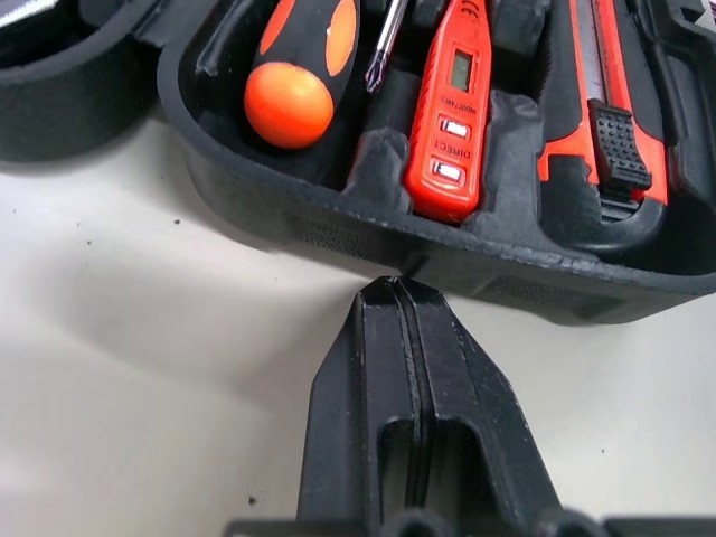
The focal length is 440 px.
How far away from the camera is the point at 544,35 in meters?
0.135

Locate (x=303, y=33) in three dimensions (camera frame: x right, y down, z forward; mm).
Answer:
(-12, -55, 101)

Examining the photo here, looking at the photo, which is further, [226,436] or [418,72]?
[418,72]

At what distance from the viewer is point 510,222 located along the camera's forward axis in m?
0.094

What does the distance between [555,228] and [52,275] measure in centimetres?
11.3

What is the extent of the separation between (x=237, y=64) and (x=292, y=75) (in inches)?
0.63

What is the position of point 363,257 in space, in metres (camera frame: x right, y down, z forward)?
(0.002, -0.003, 0.097)

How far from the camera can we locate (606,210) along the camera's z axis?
0.353 feet

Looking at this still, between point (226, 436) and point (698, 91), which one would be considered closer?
point (226, 436)

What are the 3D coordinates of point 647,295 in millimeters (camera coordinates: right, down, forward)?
(64, 5, 96)

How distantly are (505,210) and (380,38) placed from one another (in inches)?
2.36

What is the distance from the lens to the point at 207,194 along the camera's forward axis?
96 mm

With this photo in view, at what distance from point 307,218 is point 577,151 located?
7.2 cm

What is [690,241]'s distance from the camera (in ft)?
0.360

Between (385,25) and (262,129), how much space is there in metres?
0.048

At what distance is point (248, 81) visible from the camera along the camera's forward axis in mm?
99

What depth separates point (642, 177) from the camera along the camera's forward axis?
0.111 metres

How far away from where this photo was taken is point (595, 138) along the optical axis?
11.5 centimetres

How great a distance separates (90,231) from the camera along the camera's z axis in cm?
10.0

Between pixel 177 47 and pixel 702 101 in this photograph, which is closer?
pixel 177 47

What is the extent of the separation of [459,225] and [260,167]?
0.045 metres
